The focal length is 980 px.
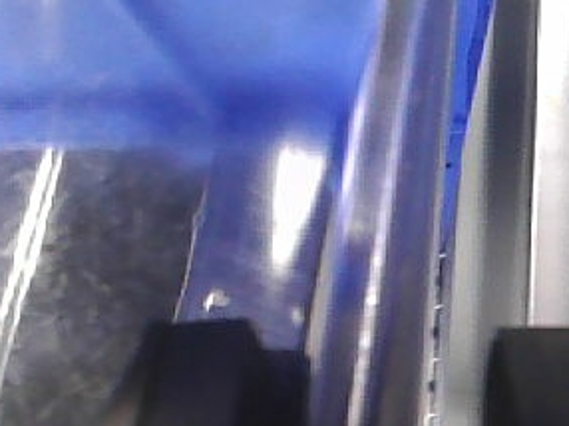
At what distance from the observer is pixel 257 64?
0.214 metres

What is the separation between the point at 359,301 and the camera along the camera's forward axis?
0.409 feet

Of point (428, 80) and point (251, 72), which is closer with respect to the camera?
point (428, 80)

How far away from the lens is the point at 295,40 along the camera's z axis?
200mm

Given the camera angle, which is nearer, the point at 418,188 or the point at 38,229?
the point at 418,188

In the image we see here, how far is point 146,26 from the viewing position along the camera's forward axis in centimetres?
20.4

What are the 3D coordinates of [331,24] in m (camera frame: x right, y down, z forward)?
(0.009, -0.036, 0.188)

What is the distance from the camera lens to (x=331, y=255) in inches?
5.18

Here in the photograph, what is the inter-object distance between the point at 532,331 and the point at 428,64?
0.141 ft

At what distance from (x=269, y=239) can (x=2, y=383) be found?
0.067 m

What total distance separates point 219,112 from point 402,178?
0.108 meters

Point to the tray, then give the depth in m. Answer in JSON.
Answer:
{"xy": [16, 180], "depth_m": 0.240}

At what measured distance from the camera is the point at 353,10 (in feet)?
0.584

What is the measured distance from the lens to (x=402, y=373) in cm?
12.3

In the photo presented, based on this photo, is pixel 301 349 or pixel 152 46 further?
pixel 152 46

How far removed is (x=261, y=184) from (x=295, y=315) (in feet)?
0.113

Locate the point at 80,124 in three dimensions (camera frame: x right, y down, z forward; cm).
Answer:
(-4.9, -2.1, 23.9)

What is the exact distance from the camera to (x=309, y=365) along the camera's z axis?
12.2 centimetres
